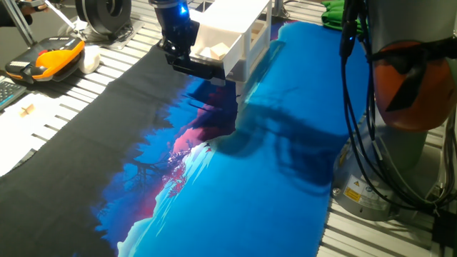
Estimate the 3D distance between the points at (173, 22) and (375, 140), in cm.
49.1
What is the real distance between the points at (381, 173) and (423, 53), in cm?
28.6
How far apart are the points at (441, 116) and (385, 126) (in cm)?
7.8
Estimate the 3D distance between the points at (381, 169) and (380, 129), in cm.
14.2
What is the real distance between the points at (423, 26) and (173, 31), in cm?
49.8
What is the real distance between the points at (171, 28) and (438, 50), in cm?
51.8
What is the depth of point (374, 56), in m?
0.508
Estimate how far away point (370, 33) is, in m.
0.513
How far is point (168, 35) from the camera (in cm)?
73.8
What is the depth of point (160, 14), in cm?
70.9
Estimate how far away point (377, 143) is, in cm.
66.1
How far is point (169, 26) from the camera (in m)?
0.732
